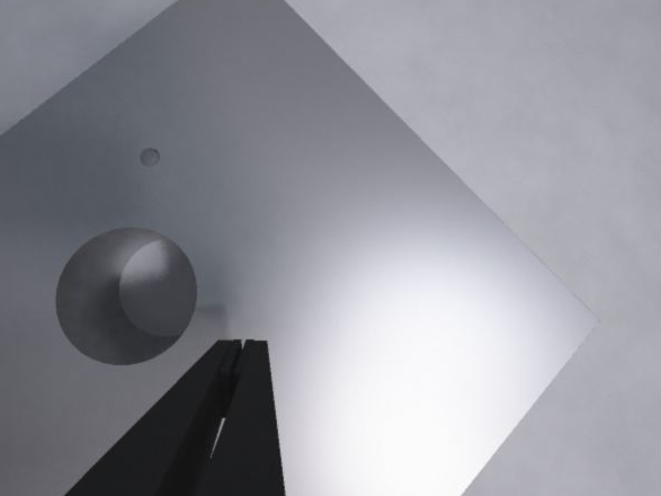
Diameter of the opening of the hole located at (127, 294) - 2 inches
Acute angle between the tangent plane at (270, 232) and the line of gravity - 90 degrees
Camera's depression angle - 81 degrees
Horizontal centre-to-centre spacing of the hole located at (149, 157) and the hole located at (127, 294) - 2 inches
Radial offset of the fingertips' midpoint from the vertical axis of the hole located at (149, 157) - 3 inches
